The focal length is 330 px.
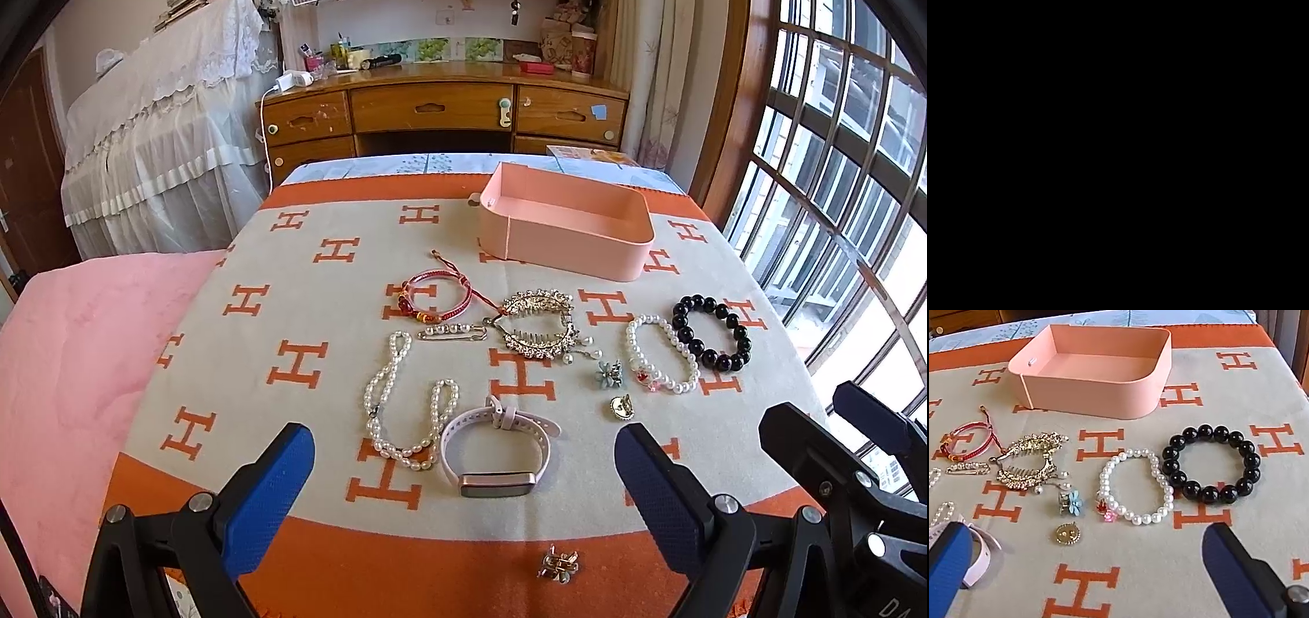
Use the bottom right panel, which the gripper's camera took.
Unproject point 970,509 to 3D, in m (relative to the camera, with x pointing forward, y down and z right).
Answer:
(0.283, 0.044, -0.136)

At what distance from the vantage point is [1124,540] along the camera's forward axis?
0.25 metres

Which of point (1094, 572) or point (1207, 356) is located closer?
point (1094, 572)

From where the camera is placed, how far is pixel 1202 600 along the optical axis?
20.9cm

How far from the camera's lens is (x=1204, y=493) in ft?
0.85

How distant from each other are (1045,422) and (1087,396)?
0.188 ft

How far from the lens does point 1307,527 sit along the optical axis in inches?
9.18

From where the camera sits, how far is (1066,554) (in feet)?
0.81

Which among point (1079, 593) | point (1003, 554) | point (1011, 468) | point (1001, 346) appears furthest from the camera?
point (1001, 346)

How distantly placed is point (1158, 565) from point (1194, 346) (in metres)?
0.32

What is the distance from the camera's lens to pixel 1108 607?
213mm

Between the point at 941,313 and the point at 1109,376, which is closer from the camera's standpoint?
the point at 1109,376

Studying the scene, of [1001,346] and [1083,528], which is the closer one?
[1083,528]

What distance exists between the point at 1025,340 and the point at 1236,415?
36.9 centimetres

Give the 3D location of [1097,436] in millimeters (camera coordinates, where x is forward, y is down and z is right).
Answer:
(333, -28, -22)

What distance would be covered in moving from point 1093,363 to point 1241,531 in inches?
11.62

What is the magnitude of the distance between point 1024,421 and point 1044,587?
20.1cm

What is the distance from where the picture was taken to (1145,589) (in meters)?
0.22

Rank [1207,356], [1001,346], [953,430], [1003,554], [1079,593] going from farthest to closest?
[1001,346] > [1207,356] > [953,430] > [1003,554] > [1079,593]

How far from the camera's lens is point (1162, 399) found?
0.36m

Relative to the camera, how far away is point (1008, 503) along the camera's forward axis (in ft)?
0.94

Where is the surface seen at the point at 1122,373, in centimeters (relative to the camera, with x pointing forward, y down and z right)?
(40.3, -11.2, 0.5)

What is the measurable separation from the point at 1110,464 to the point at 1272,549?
15.7 cm
